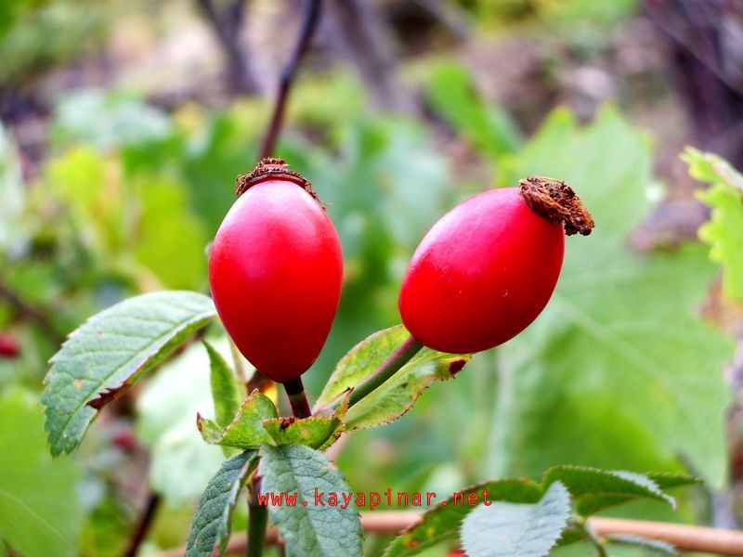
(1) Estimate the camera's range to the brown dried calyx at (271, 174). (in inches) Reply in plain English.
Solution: The brown dried calyx at (271, 174) appears at a camera distance of 5 in.
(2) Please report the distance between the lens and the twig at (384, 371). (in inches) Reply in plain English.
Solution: The twig at (384, 371) lies at roughly 5 in from the camera.
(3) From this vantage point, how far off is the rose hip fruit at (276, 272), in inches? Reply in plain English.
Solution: Seen from the camera, the rose hip fruit at (276, 272) lies at a depth of 4 in.
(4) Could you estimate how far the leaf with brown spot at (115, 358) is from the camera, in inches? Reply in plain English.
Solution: The leaf with brown spot at (115, 358) sits 5 in from the camera.
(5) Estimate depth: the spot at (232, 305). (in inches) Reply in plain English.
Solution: The range from the camera to the spot at (232, 305) is 4 in.
